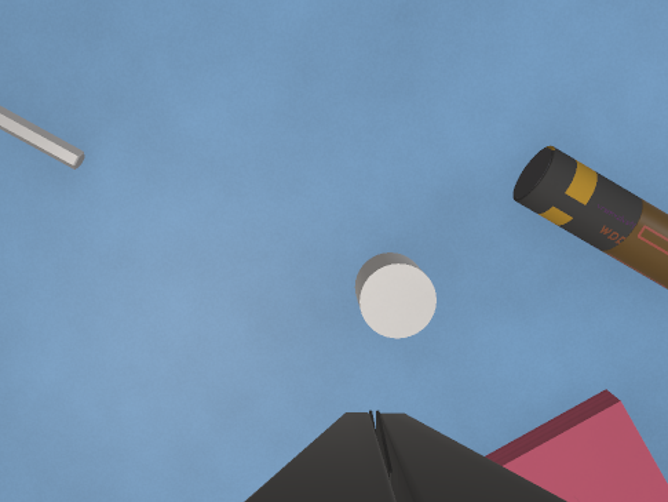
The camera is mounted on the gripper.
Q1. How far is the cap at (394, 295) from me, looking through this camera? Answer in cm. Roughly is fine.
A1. Around 17 centimeters.

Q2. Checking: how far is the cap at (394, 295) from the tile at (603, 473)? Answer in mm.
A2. About 90 millimeters, straight-line.

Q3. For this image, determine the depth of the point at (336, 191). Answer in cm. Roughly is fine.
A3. I'd say 18 centimeters.

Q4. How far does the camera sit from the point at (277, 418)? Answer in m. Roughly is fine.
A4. The camera is 0.19 meters from the point at (277, 418).

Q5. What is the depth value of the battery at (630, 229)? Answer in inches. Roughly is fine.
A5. Roughly 7 inches.

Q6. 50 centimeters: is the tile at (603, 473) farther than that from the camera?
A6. nope

